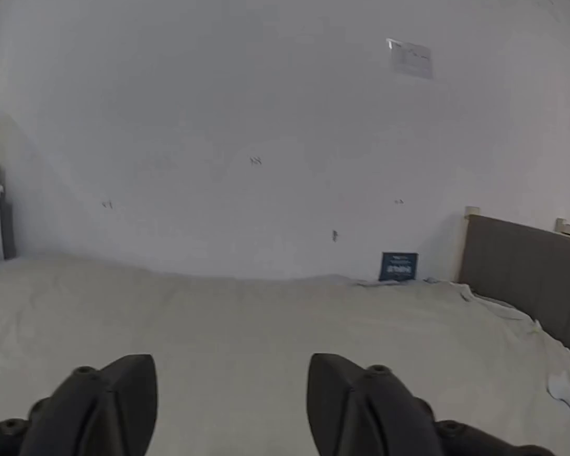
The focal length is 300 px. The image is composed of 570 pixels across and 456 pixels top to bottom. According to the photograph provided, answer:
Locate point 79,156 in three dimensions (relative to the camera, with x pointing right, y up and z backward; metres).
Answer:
(-0.906, 0.330, -1.077)

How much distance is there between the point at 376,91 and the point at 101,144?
119.5 centimetres

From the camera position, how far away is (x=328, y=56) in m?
1.092

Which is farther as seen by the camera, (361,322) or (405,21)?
(405,21)

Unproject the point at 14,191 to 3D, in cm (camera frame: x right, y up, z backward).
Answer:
(-136.2, 19.5, -107.0)

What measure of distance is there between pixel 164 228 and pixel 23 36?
1.399 metres

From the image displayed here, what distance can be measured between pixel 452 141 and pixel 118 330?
4.662ft

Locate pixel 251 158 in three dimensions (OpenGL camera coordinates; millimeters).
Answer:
(-128, 274, -1134)

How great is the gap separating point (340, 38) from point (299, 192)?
0.684m

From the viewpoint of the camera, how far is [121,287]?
865mm

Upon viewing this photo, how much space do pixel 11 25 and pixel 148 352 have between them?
1.935 m

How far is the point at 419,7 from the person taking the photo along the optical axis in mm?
1068

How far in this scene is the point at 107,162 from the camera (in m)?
1.093

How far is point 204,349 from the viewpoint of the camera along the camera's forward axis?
1.960 feet

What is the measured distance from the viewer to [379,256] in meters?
1.226

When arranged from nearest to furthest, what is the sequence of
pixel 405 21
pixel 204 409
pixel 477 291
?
1. pixel 204 409
2. pixel 477 291
3. pixel 405 21

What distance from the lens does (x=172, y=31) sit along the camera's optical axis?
1026 mm

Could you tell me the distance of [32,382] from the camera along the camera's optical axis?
0.350 meters

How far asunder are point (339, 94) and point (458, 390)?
1.070 metres

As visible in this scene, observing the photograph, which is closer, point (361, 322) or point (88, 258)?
point (361, 322)

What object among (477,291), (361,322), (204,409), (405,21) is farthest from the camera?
(405,21)

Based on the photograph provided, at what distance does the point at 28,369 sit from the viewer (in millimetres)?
376
